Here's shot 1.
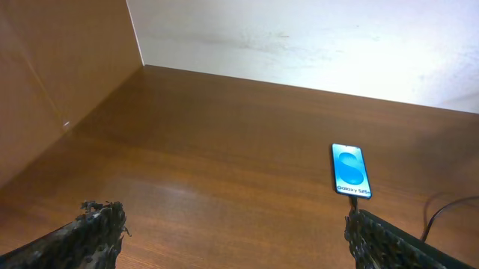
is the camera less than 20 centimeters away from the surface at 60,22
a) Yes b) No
b) No
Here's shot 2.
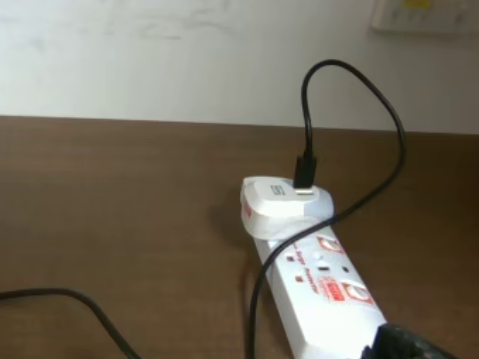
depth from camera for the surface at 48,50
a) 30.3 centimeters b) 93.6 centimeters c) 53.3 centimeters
c) 53.3 centimeters
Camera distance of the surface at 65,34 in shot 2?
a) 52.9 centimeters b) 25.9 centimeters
a) 52.9 centimeters
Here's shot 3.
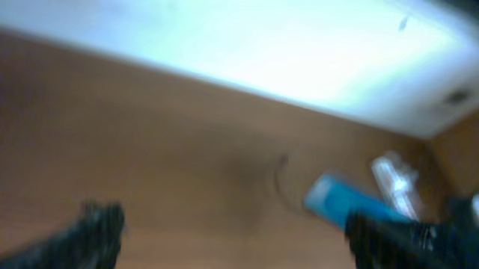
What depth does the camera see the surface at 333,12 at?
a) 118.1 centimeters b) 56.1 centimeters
b) 56.1 centimeters
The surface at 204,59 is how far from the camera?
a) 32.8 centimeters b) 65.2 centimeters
b) 65.2 centimeters
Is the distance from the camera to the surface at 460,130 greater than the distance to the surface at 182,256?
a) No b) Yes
b) Yes
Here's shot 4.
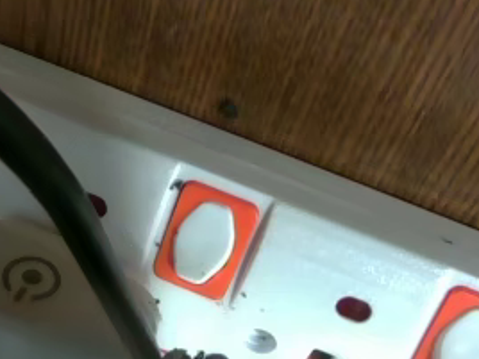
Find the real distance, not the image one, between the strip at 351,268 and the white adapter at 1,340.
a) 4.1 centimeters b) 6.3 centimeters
b) 6.3 centimeters
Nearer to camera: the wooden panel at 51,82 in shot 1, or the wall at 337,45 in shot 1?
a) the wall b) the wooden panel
b) the wooden panel
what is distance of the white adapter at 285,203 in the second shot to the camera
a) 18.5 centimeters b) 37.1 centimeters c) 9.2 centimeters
b) 37.1 centimeters
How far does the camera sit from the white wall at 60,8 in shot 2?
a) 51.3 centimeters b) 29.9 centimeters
a) 51.3 centimeters
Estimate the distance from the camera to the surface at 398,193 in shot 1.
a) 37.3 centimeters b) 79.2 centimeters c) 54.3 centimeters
c) 54.3 centimeters
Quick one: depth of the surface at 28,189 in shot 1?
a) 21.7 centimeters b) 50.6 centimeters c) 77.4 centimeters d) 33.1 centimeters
b) 50.6 centimeters
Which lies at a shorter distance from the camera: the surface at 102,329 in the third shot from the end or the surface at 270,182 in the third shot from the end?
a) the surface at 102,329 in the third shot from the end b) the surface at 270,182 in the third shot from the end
a) the surface at 102,329 in the third shot from the end
